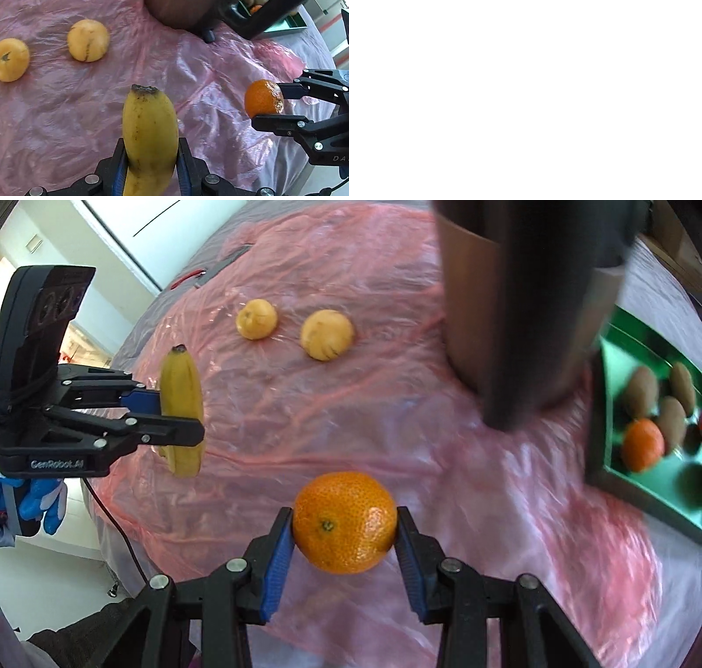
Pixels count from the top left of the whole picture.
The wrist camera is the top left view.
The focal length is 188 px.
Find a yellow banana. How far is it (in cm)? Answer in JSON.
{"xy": [149, 133], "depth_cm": 9.1}
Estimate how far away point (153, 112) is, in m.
0.09
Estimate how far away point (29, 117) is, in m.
0.18
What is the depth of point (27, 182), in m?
0.16
